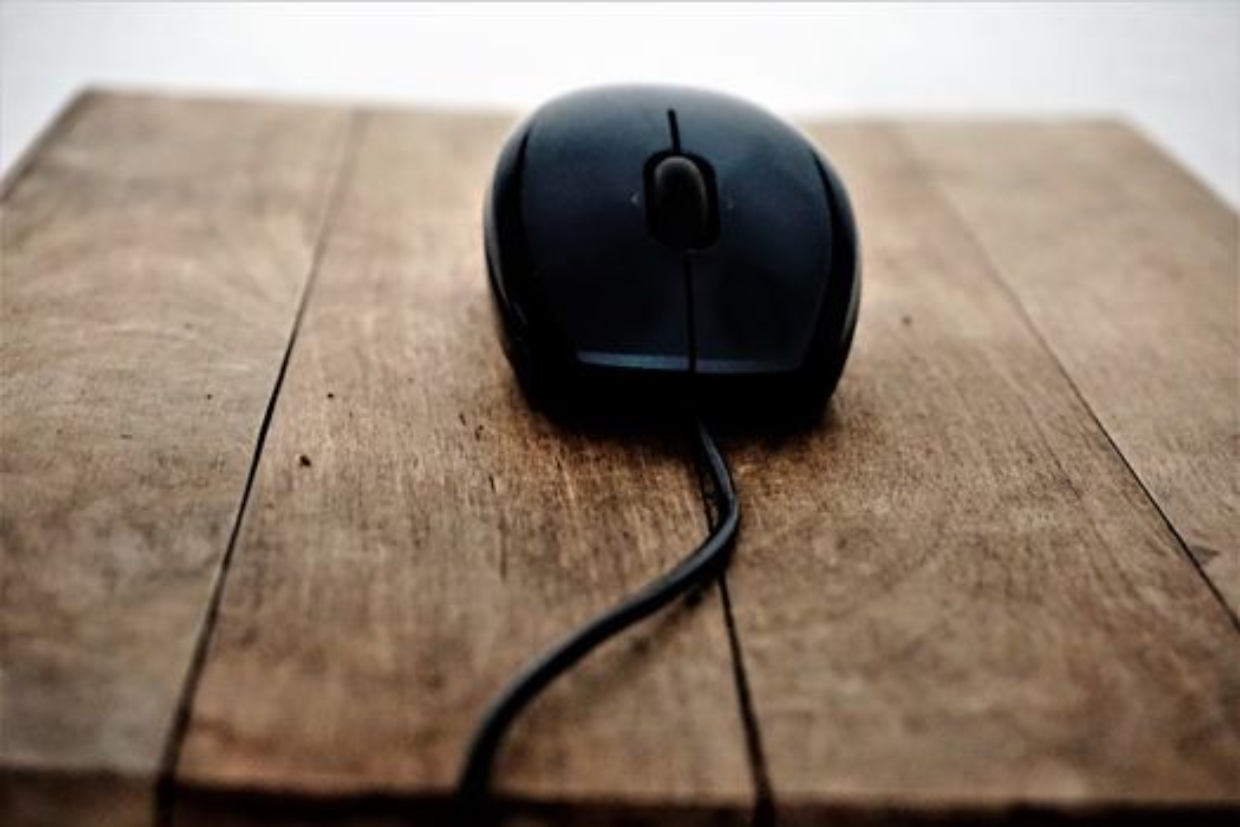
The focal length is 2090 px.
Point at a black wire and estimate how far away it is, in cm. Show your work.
Location: (603, 629)
Endpoints: (457, 795), (735, 492)
Size in the image = sqrt((735 - 457)^2 + (795 - 492)^2) = 411 px
True size ≈ 5.8 cm
Distance = focal length * true size / size in the image = 2090 * 5.8 / 411 = 29.5 cm
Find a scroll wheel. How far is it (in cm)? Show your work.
Location: (681, 204)
Endpoints: (669, 157), (690, 249)
Size in the image = sqrt((690 - 669)^2 + (249 - 157)^2) = 94 px
True size ≈ 1.6 cm
Distance = focal length * true size / size in the image = 2090 * 1.6 / 94 = 35.6 cm
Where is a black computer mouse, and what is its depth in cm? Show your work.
Location: (669, 256)
Endpoints: (490, 194), (853, 317)
Size in the image = sqrt((853 - 490)^2 + (317 - 194)^2) = 383 px
True size ≈ 6.4 cm
Distance = focal length * true size / size in the image = 2090 * 6.4 / 383 = 34.9 cm
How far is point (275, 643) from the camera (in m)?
0.300
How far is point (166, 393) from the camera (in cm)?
35.7
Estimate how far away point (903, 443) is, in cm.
35.5
